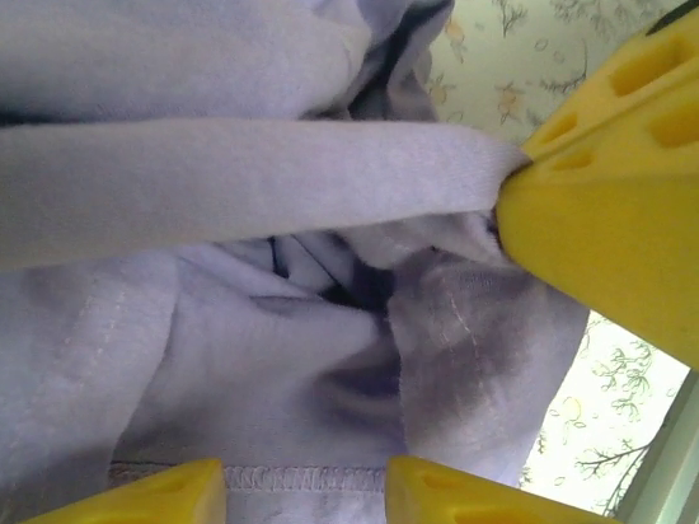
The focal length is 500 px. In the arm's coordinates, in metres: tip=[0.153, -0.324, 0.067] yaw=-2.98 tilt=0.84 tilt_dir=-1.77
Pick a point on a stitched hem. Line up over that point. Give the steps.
Stitched hem: at (305, 478)
Going straight down, the gripper lands at: (251, 474)
Gap right in the picture ≈ 0.015 m
Gap up in the picture ≈ -0.001 m
Picture right, in the arm's axes = (cos(yaw), sin(yaw)) = (cos(-2.98), sin(-2.98)) = (-0.987, -0.161)
Picture up, in the arm's axes = (-sin(yaw), cos(yaw)) = (0.161, -0.987)
Move = gap right × picture right + gap up × picture up = 0.015 × (-0.987, -0.161) + (-0.001) × (0.161, -0.987) = (-0.015, -0.001) m
Target = tip + move = (0.153, -0.324) + (-0.015, -0.001) = (0.138, -0.325) m
Distance to move = √((-0.015)² + (-0.001)²) = 0.015 m
Already lined up (within 0.02 m)? 0.015 < 0.02, so yes
